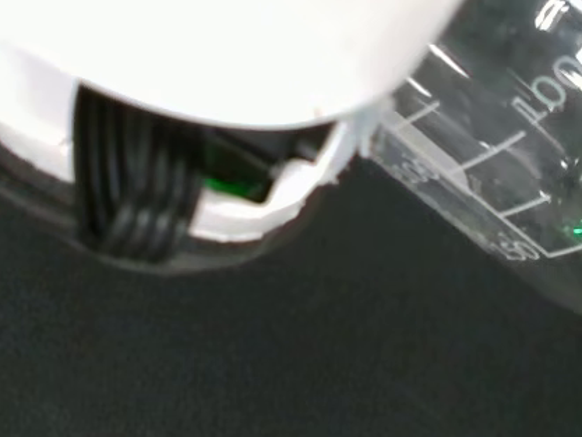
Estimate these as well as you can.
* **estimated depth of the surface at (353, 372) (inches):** 10.8
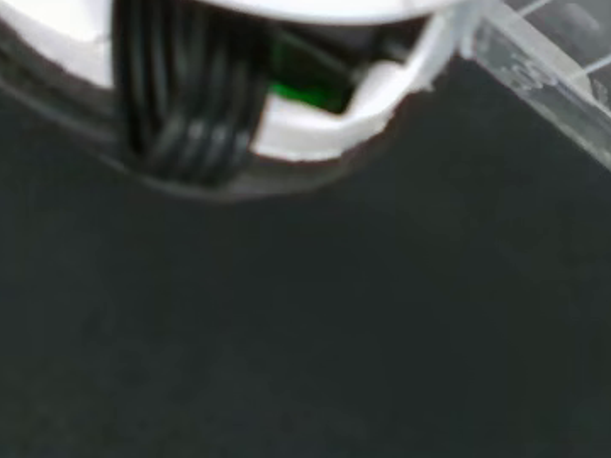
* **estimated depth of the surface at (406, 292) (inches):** 10.2
